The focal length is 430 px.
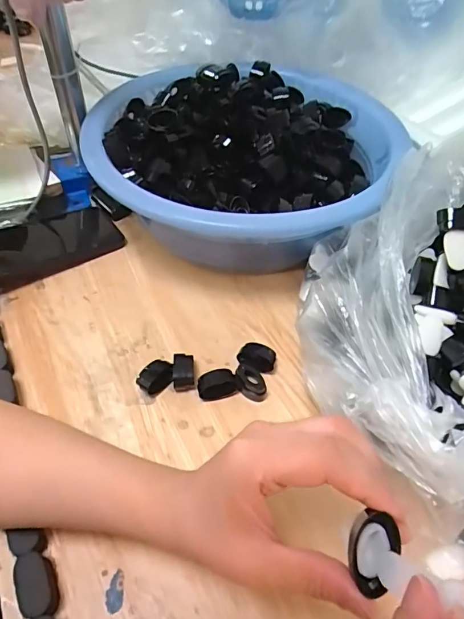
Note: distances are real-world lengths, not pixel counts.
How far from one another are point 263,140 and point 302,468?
1.362 feet

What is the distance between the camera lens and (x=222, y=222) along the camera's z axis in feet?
1.203

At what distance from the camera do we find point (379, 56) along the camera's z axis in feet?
1.804

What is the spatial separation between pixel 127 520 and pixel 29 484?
2.50 inches

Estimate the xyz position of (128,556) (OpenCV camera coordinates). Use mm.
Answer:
(-70, 166, 289)

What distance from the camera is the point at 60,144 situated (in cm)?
62.6

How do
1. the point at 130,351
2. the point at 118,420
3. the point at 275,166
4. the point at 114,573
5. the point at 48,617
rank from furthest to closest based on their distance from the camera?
1. the point at 275,166
2. the point at 130,351
3. the point at 118,420
4. the point at 114,573
5. the point at 48,617

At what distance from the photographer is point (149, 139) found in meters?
0.491

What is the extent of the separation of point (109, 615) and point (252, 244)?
12.11 inches

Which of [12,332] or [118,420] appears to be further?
[12,332]

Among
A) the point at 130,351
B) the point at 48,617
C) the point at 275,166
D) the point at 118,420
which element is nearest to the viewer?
the point at 48,617

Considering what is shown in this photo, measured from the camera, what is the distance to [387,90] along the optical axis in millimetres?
557

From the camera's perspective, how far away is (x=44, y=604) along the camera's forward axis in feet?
0.845

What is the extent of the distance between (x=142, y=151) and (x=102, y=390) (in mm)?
274

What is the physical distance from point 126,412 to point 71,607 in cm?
13.7

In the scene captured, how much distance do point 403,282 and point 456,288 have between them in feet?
0.354

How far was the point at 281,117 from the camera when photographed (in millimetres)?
514

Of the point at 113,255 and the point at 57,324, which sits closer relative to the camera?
the point at 57,324

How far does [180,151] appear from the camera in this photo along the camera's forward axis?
513 mm

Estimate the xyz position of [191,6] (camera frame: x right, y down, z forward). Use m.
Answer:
(-0.064, -0.475, 0.675)

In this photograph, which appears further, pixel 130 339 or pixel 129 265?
pixel 129 265

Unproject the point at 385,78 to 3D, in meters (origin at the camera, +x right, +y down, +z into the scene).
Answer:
(0.198, -0.297, 0.555)

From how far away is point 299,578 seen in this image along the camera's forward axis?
0.634ft
